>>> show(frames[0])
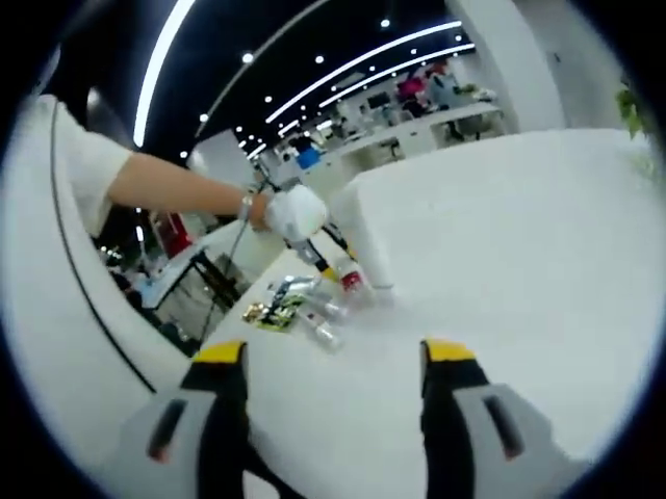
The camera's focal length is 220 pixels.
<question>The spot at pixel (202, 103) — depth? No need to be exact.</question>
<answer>Measured from the camera, the spot at pixel (202, 103) is 2.6 m away.</answer>
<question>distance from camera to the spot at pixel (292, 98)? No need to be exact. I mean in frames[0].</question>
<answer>Along the camera's viewing axis, the spot at pixel (292, 98) is 4.4 m out.</answer>
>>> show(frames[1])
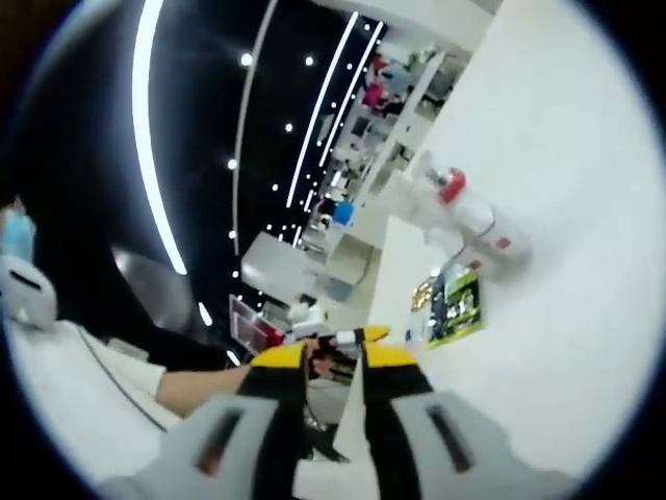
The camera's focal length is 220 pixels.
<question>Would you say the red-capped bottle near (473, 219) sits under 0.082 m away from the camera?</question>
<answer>nope</answer>
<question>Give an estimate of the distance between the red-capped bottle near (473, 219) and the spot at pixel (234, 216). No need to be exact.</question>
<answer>distance from the red-capped bottle near (473, 219) to the spot at pixel (234, 216) is roughly 4.0 m</answer>
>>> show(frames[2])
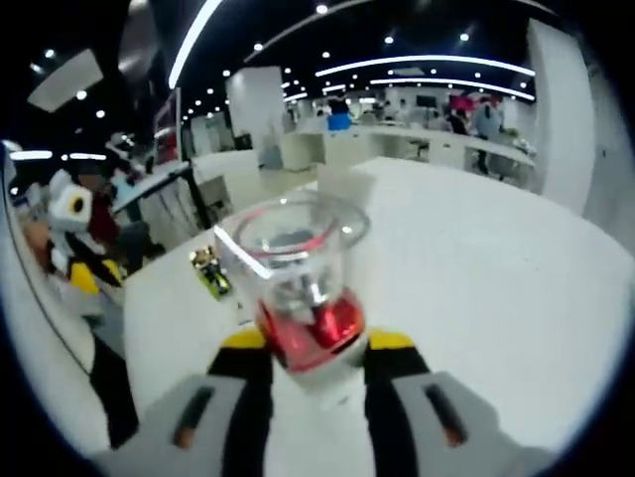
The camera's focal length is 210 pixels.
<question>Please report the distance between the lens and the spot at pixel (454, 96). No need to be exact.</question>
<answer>The z-distance from the camera to the spot at pixel (454, 96) is 2.9 m.</answer>
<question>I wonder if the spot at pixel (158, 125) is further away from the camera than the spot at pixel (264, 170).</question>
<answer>nope</answer>
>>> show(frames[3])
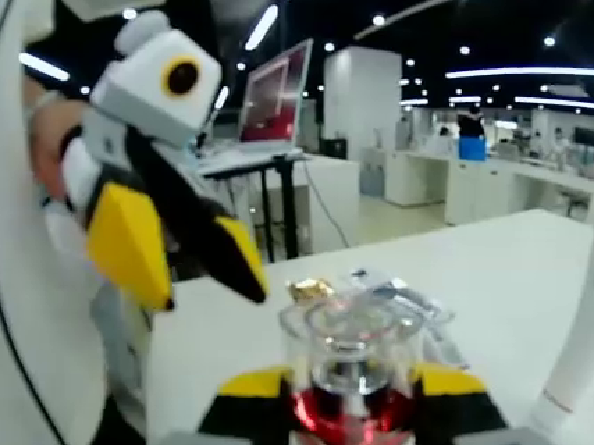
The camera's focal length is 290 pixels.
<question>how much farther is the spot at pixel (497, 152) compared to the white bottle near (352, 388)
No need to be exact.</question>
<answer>The additional distance from the camera to the spot at pixel (497, 152), beyond the white bottle near (352, 388), is 3.7 m.</answer>
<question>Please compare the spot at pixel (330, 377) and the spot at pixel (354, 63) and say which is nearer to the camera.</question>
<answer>Of the spot at pixel (330, 377) and the spot at pixel (354, 63), nearest the camera position is the spot at pixel (330, 377).</answer>
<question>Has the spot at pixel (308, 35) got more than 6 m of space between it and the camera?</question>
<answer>nope</answer>
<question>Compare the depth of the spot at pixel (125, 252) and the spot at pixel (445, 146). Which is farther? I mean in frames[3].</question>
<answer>Between the spot at pixel (125, 252) and the spot at pixel (445, 146), the more distant from the lens is the spot at pixel (445, 146).</answer>
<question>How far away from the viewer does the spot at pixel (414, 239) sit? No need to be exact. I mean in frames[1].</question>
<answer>The camera is separated from the spot at pixel (414, 239) by 0.6 m.</answer>
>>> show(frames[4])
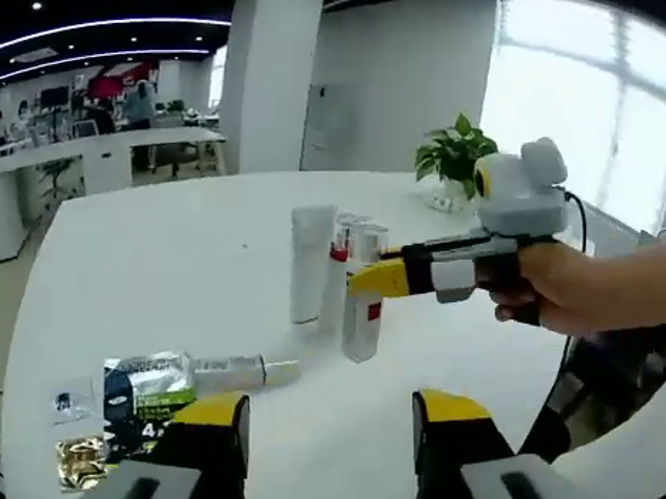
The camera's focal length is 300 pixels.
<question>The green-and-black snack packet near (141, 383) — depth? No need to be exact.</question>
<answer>The green-and-black snack packet near (141, 383) has a depth from the camera of 0.3 m.</answer>
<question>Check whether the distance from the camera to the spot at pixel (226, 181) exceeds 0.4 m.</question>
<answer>yep</answer>
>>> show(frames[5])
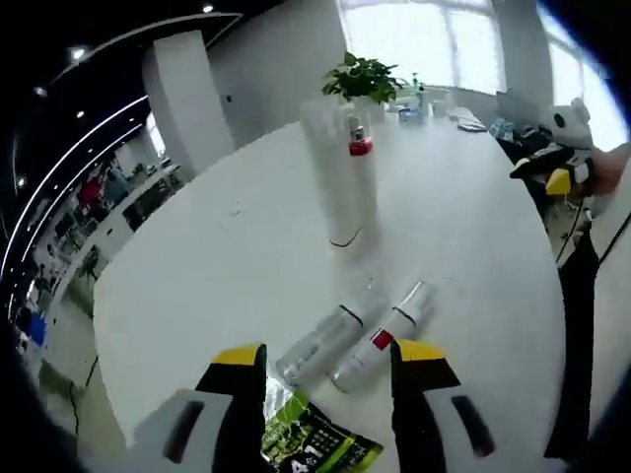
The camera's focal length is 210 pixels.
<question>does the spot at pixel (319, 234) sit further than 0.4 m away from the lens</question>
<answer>nope</answer>
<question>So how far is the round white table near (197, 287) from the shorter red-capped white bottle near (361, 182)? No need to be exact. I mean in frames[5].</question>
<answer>Measured point to point, the round white table near (197, 287) and the shorter red-capped white bottle near (361, 182) are 0.3 m apart.</answer>
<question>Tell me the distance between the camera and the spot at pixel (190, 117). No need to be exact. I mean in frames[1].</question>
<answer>Measured from the camera, the spot at pixel (190, 117) is 1.7 m away.</answer>
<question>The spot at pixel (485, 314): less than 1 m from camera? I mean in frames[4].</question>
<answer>yep</answer>
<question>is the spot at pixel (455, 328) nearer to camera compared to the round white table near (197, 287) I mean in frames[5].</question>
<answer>yep</answer>
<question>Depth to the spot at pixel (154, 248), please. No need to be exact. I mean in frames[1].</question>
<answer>From where the picture was taken, the spot at pixel (154, 248) is about 2.1 m away.</answer>
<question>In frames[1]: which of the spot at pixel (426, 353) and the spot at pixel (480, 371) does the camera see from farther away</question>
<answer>As for the spot at pixel (426, 353) and the spot at pixel (480, 371), the farther away is the spot at pixel (426, 353).</answer>
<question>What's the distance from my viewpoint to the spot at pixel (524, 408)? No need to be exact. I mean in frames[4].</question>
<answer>From where the picture was taken, the spot at pixel (524, 408) is about 0.3 m away.</answer>
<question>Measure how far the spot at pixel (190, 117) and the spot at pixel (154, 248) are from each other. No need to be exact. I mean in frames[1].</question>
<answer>Measured in 3D, the distance from the spot at pixel (190, 117) to the spot at pixel (154, 248) is 1.6 m.</answer>
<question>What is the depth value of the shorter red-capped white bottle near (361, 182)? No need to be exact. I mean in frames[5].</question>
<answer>The depth of the shorter red-capped white bottle near (361, 182) is 0.2 m.</answer>
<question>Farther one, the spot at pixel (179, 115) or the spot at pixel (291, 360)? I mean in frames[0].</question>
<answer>Depth comparison of the spot at pixel (179, 115) and the spot at pixel (291, 360): the farther is the spot at pixel (179, 115).</answer>
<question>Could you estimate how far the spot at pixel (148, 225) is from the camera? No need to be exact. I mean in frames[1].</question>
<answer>The image puts the spot at pixel (148, 225) at a depth of 1.8 m.</answer>
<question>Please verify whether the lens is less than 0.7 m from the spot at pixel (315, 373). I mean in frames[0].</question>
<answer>yep</answer>
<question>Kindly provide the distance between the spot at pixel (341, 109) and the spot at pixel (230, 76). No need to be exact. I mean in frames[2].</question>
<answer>The straight-line distance between the spot at pixel (341, 109) and the spot at pixel (230, 76) is 2.8 m.</answer>
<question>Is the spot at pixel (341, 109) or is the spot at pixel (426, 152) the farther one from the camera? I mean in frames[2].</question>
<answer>Comparing the spot at pixel (426, 152) and the spot at pixel (341, 109), the more distant object is the spot at pixel (341, 109).</answer>
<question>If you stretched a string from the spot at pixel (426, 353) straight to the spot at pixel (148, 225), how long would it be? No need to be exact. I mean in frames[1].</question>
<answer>The segment joining the spot at pixel (426, 353) and the spot at pixel (148, 225) has a length of 2.8 m.</answer>
